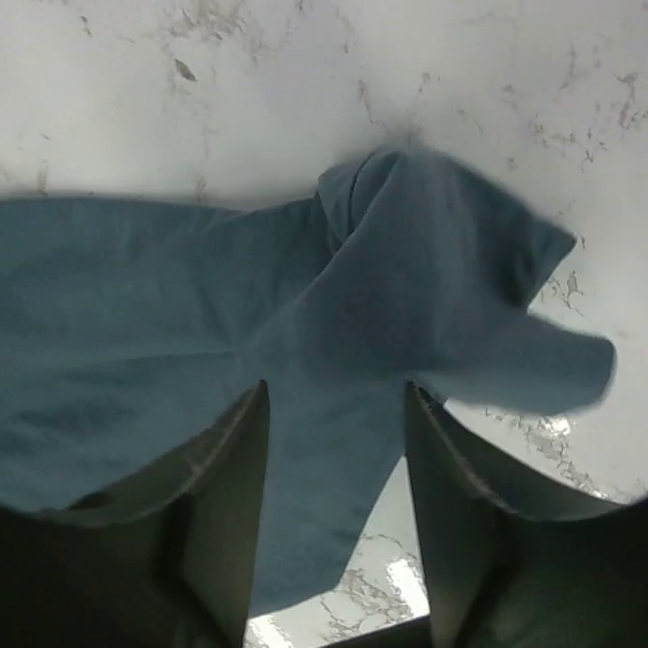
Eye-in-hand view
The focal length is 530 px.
Is the separation between the cloth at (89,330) and the tool tip below 16 centimetres?
Answer: no
